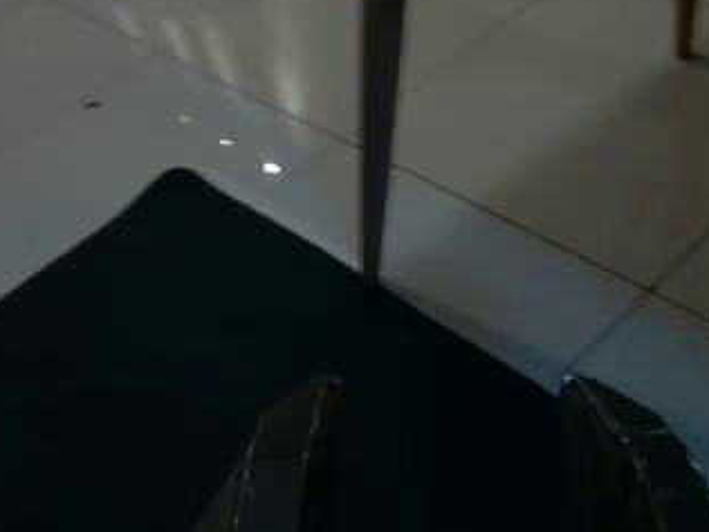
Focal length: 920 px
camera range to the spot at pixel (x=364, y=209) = 103.7cm
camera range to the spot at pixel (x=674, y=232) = 105.7cm
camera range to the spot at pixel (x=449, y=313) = 104.7cm
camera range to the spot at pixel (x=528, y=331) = 100.4cm
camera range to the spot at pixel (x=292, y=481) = 8.3cm
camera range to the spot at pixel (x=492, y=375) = 96.7cm
